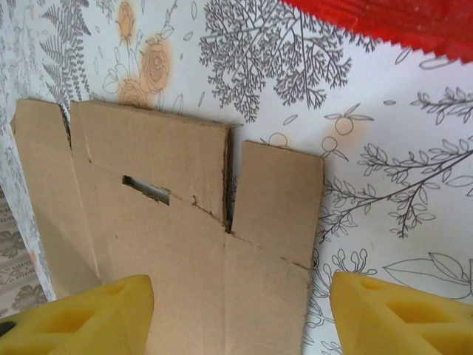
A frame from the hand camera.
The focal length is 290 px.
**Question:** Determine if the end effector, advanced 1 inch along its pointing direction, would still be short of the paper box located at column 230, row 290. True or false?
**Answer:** true

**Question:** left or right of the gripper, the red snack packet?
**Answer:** right

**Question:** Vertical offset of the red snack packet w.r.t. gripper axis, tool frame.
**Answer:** 3.0 inches up

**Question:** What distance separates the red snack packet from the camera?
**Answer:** about 2.8 inches

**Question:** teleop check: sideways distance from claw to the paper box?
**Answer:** 0.2 inches left

